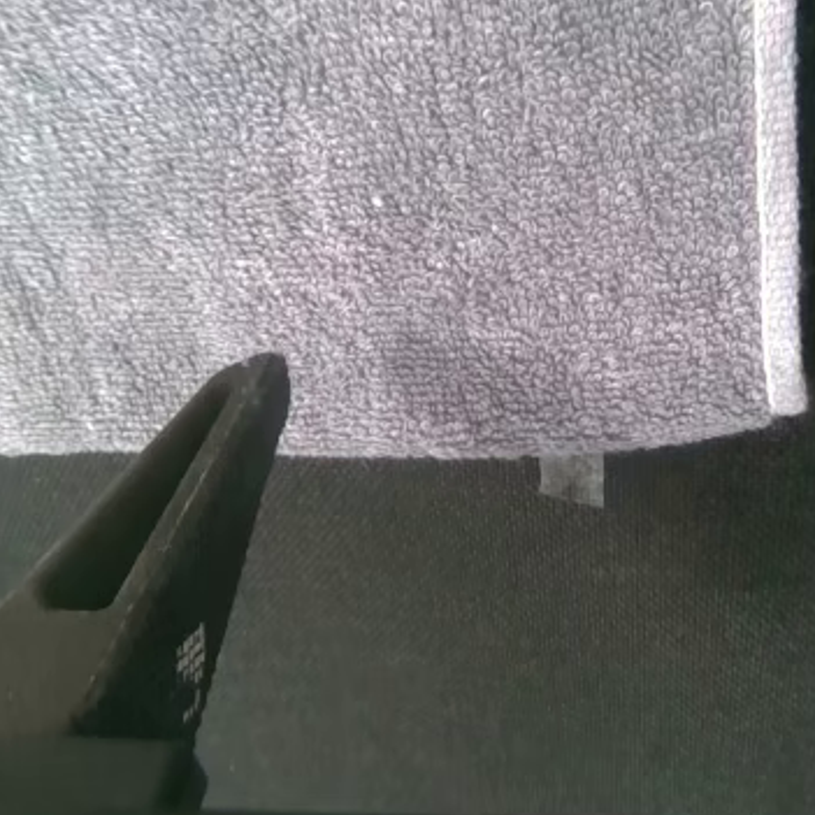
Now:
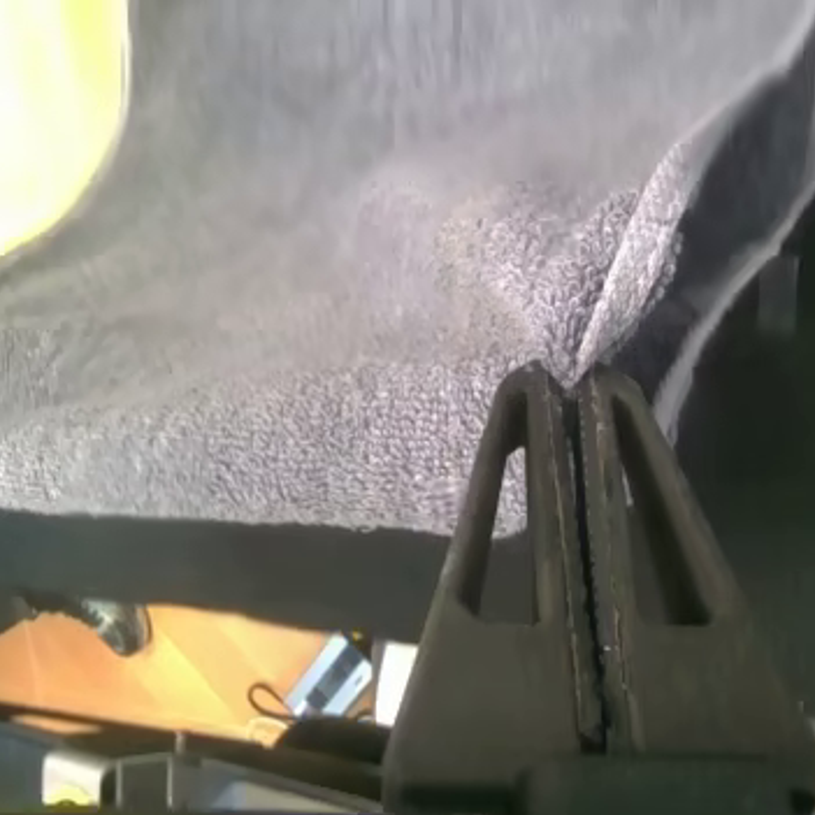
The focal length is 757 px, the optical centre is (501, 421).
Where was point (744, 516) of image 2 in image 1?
[571, 729]
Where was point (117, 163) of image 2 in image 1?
out of view
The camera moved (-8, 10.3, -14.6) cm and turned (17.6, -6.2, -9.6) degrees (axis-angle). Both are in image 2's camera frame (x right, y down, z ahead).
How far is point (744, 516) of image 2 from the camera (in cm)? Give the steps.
Same point in image 1: (571, 729)
Lens distortion: small
Corrected for the turn = (571, 729) rotated by (-17.6, 6.2, 9.6) degrees = (592, 1075)
Shift in y = 1075 − 516 = 559 px
Pixels from centre = 1075 − 421 = 654 px
Depth = (focal length × move down − pixels from centre × move ahead) / shift = (757 × 10.3 − 654 × (-14.6)) / 559 = (7797.1 − (-9548.4)) / 559 = 17345.5 / 559 = 31.0 cm
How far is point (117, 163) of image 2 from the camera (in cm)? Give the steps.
Same point in image 1: out of view, so can't triangulate
Estimated depth ≈ 39.3 cm
